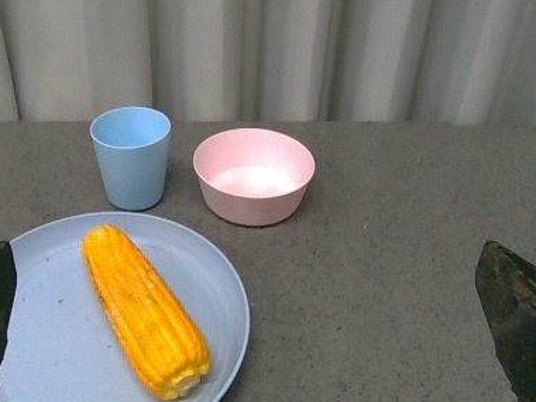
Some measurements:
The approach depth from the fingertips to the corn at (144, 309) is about 19.7 cm.
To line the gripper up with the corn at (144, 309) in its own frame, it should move 3.9 cm left and 23.2 cm down.
